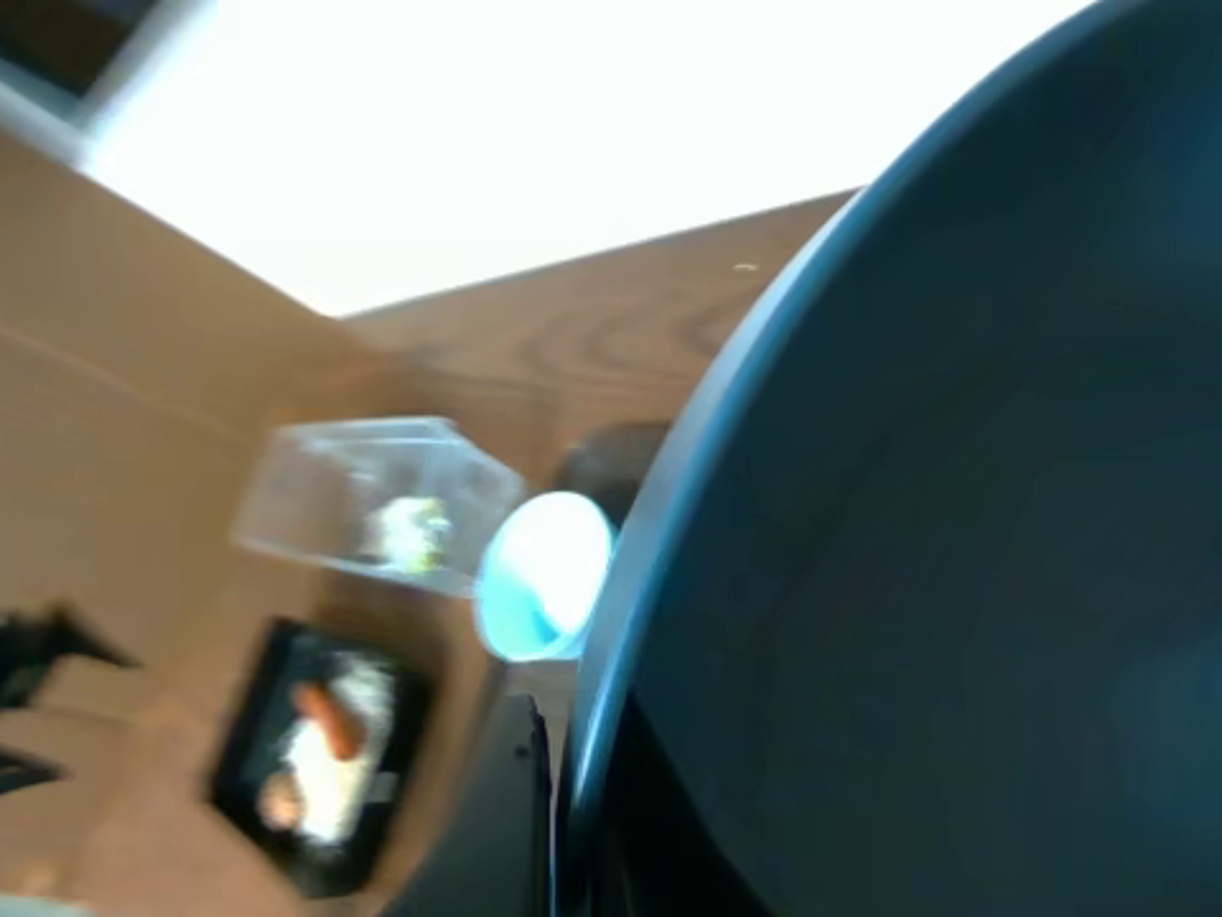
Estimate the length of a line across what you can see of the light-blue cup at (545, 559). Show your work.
Real size ≈ 12.6 cm
Edge pixels: (514, 660), (566, 492)
Apparent size = √((566 − 514)² + (660 − 492)²) = 176 px
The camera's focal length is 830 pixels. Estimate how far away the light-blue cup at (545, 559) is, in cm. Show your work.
Distance = focal length × real size ÷ apparent size = 830 × 12.6 ÷ 176 = 59.4 cm
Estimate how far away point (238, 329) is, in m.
1.111
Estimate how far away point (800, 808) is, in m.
0.115
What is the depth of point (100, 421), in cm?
100.6
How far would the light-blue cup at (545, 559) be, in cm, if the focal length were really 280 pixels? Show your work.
Distance = focal length × real size ÷ apparent size = 280 × 12.6 ÷ 176 = 20.0 cm
